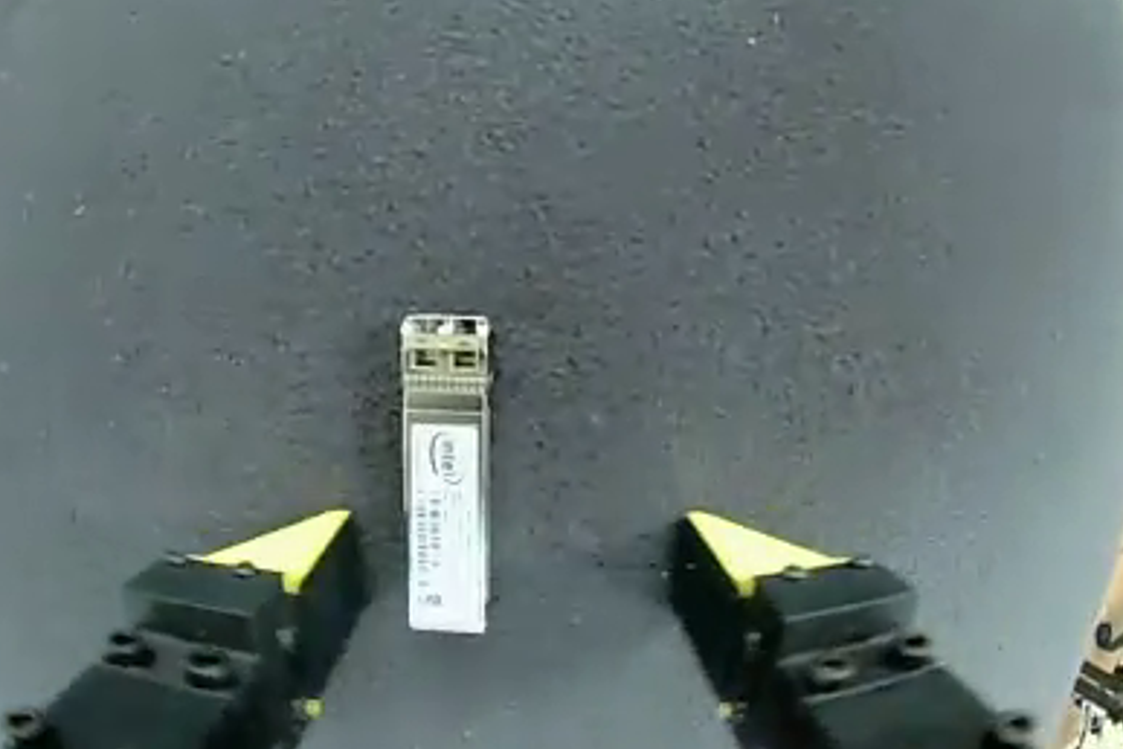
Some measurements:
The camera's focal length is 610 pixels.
Find the true width of the optical module seen at column 445, row 509.
1.4 cm

What distance is the optical module seen at column 445, row 509 from the camera at?
9.3 cm

